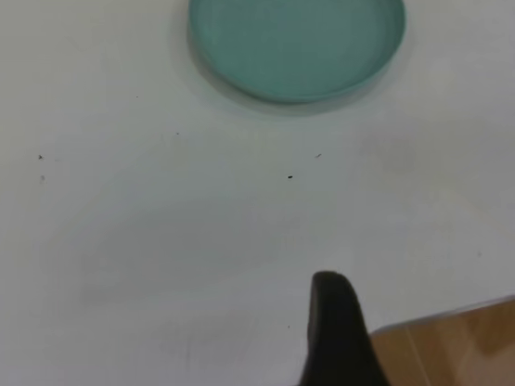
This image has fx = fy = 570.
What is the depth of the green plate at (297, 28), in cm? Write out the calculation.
True span ≈ 19.5 cm
Opposite edges: (189, 28), (404, 28)
Span in the image = 404 - 189 = 215 px
Distance from the camera = focal length * true span / span in the image = 570 * 19.5 / 215 = 51.7 cm
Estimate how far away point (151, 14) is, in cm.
55.0
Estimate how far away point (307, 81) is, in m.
0.508
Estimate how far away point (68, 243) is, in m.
0.450
